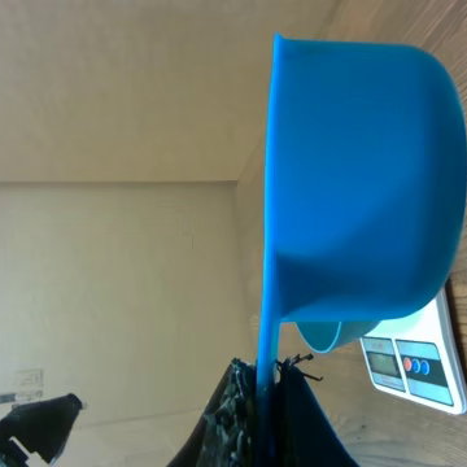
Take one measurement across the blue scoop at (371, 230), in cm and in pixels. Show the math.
Actual size ≈ 4.4 cm
Edge pixels: (265, 226), (460, 234)
Size in pixels = √((460 - 265)² + (234 - 226)²) = 195 px
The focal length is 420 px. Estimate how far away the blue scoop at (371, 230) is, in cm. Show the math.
Distance from the camera = focal length × actual size / size in pixels = 420 × 4.4 / 195 = 9.5 cm
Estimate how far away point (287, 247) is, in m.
0.087
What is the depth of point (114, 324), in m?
1.069
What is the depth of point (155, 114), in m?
0.763
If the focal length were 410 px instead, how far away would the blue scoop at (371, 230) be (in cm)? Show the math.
Distance from the camera = focal length × actual size / size in pixels = 410 × 4.4 / 195 = 9.3 cm
